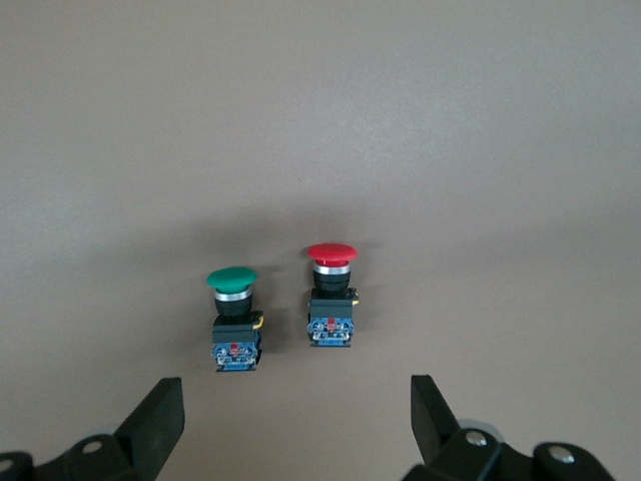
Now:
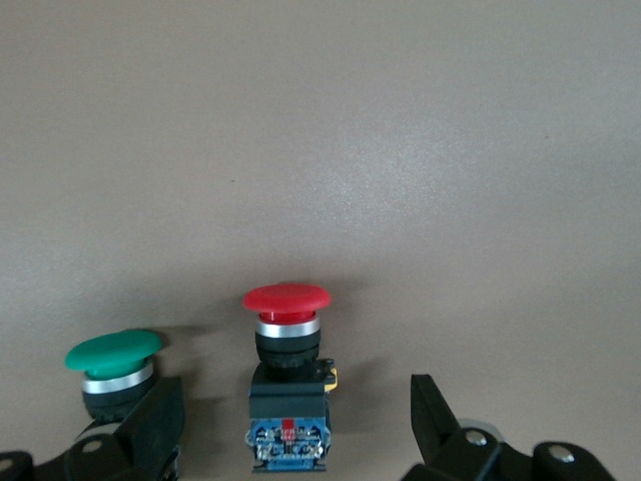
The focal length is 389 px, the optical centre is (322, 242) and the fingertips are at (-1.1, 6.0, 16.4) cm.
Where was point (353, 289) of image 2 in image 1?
[370, 247]
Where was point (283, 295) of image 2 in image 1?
[330, 250]
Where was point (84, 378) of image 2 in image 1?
[216, 291]
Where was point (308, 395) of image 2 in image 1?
[343, 306]
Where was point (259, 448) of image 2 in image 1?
[314, 333]
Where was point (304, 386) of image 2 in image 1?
[340, 301]
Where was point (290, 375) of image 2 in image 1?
[333, 295]
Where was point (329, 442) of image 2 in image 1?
[353, 331]
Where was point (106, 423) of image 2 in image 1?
[228, 317]
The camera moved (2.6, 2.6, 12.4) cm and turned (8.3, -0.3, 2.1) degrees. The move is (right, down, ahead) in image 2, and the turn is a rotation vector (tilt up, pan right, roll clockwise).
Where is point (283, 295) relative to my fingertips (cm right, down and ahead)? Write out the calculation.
In image 1: (330, 250)
Lens distortion: small
With the camera's turn undone = (330, 250) rotated by (-8.3, 0.3, -2.1) degrees = (333, 307)
Parallax in x = 333 − 283 = 50 px
Pixels from centre = 333 − 322 = 11 px
Depth = (focal length × move right − pixels from centre × move ahead) ÷ parallax = (389 × 2.6 − 11 × 12.4) ÷ 50 = (1011.4 − 136.4) ÷ 50 = 875 ÷ 50 = 17.5 cm
Right of the camera = (x − centre x) × depth ÷ focal length = (283 − 322) × 17.5 ÷ 389 = -1.8 cm
Down from the camera = (y − centre y) × depth ÷ focal length = (295 − 242) × 17.5 ÷ 389 = 2.4 cm
Offset = (right, down, depth) − fingertips = (-1.8, 2.4, 17.5) − (-1.1, 6.0, 16.4) = (-0.7, -3.6, 1.1) cm
Between the fingers? no
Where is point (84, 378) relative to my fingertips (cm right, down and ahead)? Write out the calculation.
In image 1: (216, 291)
Lens distortion: small
With the camera's turn undone = (216, 291) rotated by (-8.3, 0.3, -2.1) degrees = (218, 354)
Parallax in x = 218 − 84 = 134 px
Pixels from centre = 218 − 322 = -104 px
Depth = (focal length × move right − pixels from centre × move ahead) ÷ parallax = (389 × 2.6 − (-104) × 12.4) ÷ 134 = (1011.4 − (-1289.6)) ÷ 134 = 2301 ÷ 134 = 17.2 cm
Right of the camera ≈ -10.7 cm
Down from the camera ≈ 6.1 cm
Offset = (right, down, depth) − fingertips = (-10.7, 6.1, 17.2) − (-1.1, 6.0, 16.4) = (-9.6, 0.1, 0.8) cm
Between the fingers? no
